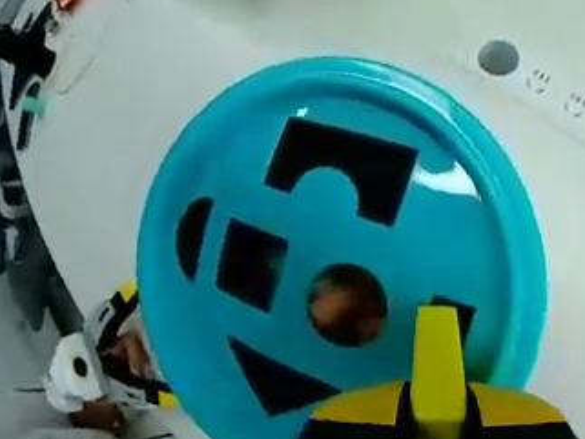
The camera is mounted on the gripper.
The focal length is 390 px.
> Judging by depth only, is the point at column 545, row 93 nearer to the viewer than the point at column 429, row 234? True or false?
false
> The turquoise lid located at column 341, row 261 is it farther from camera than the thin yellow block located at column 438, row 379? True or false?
true
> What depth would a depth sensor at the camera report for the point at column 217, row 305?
roughly 175mm
